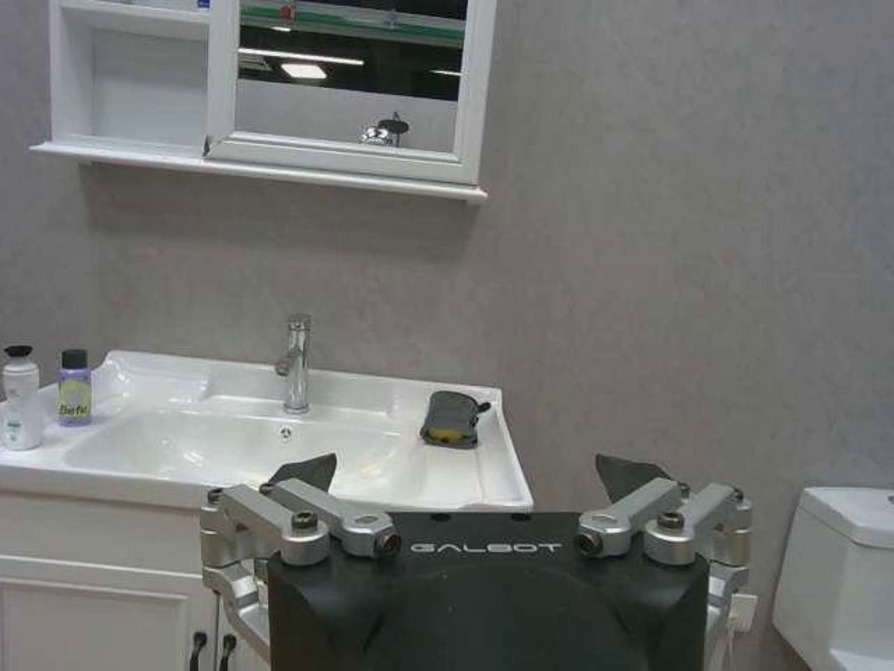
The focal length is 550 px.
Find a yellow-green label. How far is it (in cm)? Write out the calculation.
Position in the image: (74, 387)
Edges: (74, 380), (74, 418)
Size in the image = 418 - 380 = 38 px
Actual size ≈ 6.0 cm
Distance = focal length × actual size / size in the image = 550 × 6.0 / 38 = 86.8 cm
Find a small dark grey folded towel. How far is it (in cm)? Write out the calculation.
Position in the image: (450, 420)
Edges: (427, 413), (475, 428)
Size in the image = √((475 - 427)² + (428 - 413)²) = 50 px
Actual size ≈ 9.3 cm
Distance = focal length × actual size / size in the image = 550 × 9.3 / 50 = 102.3 cm
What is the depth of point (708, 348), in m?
1.10
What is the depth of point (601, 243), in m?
1.07
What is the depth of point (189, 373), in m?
1.09
